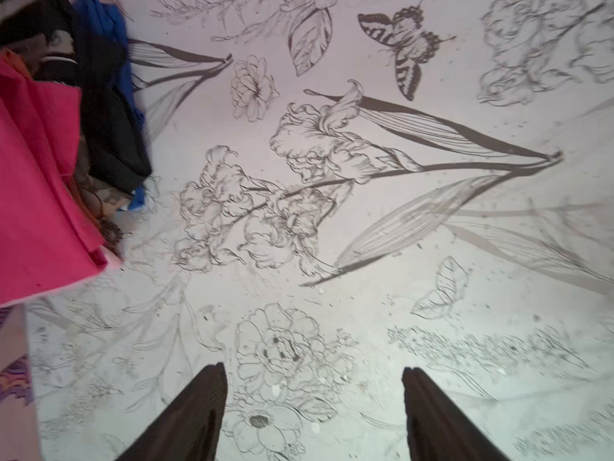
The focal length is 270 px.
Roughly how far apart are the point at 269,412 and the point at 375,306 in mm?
169

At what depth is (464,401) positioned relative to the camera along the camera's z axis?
265 mm

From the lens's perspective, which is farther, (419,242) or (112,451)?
(112,451)

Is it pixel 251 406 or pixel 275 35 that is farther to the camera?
pixel 251 406

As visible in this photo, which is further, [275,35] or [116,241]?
[116,241]

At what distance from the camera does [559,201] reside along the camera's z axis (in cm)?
23.8

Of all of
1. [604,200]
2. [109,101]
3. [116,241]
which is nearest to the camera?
[604,200]

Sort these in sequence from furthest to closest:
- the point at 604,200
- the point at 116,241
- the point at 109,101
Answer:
the point at 116,241 → the point at 109,101 → the point at 604,200

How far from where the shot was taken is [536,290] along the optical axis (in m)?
0.246

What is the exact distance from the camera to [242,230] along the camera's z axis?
306mm

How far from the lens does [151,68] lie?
31.9 cm

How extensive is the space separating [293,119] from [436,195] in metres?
0.164

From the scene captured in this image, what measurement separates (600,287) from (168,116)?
46.5 centimetres

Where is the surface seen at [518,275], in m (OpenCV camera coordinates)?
(0.200, 0.040, 0.249)

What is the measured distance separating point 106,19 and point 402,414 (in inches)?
20.33

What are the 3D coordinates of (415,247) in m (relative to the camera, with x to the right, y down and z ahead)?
(0.108, 0.016, 0.267)

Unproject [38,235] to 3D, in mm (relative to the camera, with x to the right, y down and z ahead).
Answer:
(-248, 4, 259)

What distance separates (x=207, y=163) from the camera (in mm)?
311

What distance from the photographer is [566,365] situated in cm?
24.4

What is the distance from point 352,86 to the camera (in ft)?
0.893

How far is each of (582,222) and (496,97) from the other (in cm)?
13.1

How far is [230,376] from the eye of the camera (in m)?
0.320

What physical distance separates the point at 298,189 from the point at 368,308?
139mm
